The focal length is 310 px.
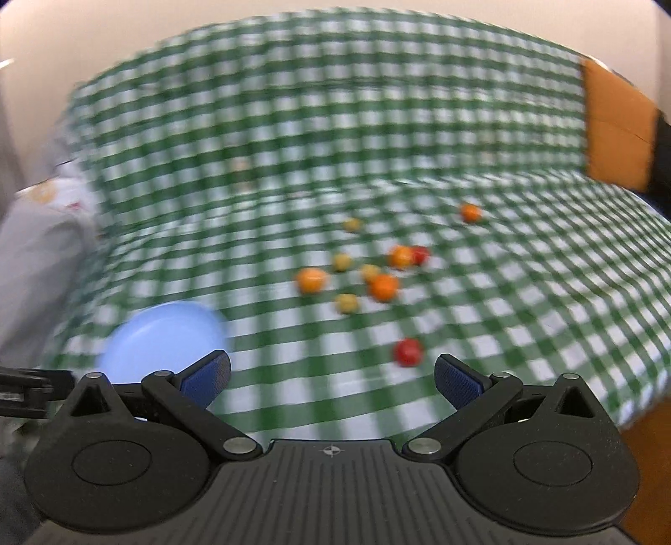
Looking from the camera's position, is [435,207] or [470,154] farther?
[470,154]

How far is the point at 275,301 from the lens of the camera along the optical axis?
0.437 m

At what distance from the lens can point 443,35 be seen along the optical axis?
54.3cm

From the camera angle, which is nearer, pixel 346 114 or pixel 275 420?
pixel 275 420

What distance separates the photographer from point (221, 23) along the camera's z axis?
1.611 ft

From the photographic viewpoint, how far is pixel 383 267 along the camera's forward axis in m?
0.476

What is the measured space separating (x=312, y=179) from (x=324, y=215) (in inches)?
5.27

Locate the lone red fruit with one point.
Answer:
[408, 352]

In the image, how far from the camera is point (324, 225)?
0.573 metres

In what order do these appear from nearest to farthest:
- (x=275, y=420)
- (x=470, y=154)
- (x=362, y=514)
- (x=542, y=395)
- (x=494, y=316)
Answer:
(x=362, y=514) < (x=542, y=395) < (x=275, y=420) < (x=494, y=316) < (x=470, y=154)

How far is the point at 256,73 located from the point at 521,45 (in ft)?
2.322

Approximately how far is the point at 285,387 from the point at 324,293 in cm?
15.7

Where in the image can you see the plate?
[162,344]

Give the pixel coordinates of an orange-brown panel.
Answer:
(617,130)

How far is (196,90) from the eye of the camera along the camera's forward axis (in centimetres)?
53.6

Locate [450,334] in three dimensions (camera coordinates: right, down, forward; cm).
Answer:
(14.3, 6.6, 35.9)

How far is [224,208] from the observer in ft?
2.127

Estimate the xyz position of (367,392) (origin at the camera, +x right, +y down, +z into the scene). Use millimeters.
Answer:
(36, 120, 320)

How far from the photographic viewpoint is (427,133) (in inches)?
25.63

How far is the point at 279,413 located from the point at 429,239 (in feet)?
1.208
